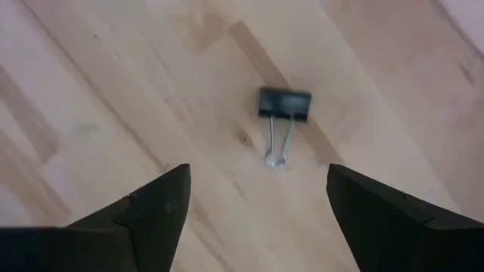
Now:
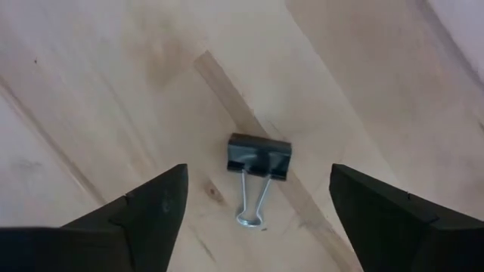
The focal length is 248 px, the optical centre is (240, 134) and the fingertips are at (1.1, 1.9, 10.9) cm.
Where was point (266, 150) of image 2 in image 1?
[289, 99]
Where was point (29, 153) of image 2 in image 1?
[89, 116]
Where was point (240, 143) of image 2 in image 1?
[268, 94]
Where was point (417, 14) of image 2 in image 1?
out of view
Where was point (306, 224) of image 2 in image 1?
[324, 160]
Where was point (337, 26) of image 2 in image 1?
out of view
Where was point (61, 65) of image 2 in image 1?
[116, 38]
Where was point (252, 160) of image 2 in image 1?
[278, 108]
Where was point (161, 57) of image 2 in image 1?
[201, 25]
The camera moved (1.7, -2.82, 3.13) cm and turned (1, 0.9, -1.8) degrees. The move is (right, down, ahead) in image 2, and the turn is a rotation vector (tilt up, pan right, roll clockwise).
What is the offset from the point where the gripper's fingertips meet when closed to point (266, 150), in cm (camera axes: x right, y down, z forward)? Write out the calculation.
Match in image 1: (289, 99)
Lens distortion: small
With the camera's turn undone = (289, 99) rotated by (-1, -0.9, 1.8) degrees = (286, 105)
Parallax in y = 105 - 150 = -45 px
Pixels from centre = 105 - 134 = -29 px
Depth = (focal length * move down - pixels from centre * move ahead) / parallax = (248 * (-2.82) - (-29) * 3.13) / (-45) = (-699.36 - (-90.77)) / (-45) = -608.59 / (-45) = 13.5 cm
Right of the camera = (x - centre x) * depth / focal length = (266 - 240) * 13.5 / 248 = 1.4 cm
Down from the camera = (y - centre y) * depth / focal length = (150 - 134) * 13.5 / 248 = 0.9 cm
Offset = (right, down, depth) - fingertips = (1.4, 0.9, 13.5) - (1.1, 1.9, 10.9) = (0.3, -1.0, 2.6) cm
Between the fingers? no
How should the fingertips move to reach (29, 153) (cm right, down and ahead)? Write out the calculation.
Match in image 1: (89, 116)
Lens distortion: small
With the camera's turn undone = (89, 116) rotated by (-1, -0.9, 1.8) degrees = (84, 115)
Parallax in x = 84 - 29 = 55 px
Pixels from centre = 84 - 240 = -156 px
Depth = (focal length * move right - pixels from centre * move ahead) / parallax = (248 * 1.7 - (-156) * 3.13) / 55 = (421.6 - (-488.28)) / 55 = 909.88 / 55 = 16.5 cm
Right of the camera ~ -14.2 cm
Down from the camera ~ 1.2 cm
Offset = (right, down, depth) - fingertips = (-14.2, 1.2, 16.5) - (1.1, 1.9, 10.9) = (-15.3, -0.7, 5.6) cm
Between the fingers? no
